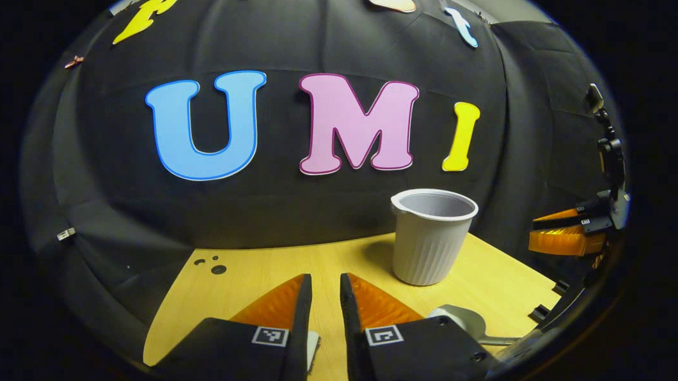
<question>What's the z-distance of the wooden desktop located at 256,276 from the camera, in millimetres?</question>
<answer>509 millimetres</answer>
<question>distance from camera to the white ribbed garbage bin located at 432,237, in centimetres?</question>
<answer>39.3 centimetres</answer>
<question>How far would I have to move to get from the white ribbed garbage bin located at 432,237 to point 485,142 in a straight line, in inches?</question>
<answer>21.7 inches</answer>
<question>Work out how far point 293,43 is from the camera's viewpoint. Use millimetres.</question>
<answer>345 millimetres</answer>
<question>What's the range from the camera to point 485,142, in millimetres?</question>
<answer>635 millimetres</answer>
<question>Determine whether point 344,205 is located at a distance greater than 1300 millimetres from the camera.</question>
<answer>No</answer>
